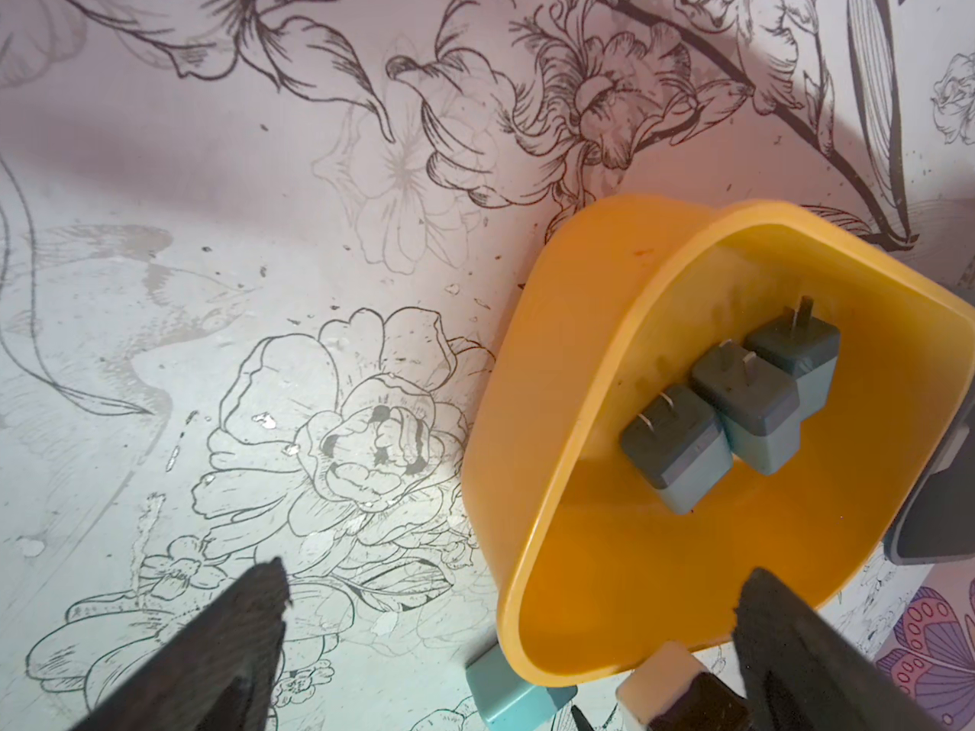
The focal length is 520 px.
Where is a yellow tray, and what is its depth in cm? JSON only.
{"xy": [663, 275], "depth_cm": 12.4}
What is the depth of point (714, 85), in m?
0.197
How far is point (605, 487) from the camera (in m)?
0.241
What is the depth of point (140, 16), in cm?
11.5
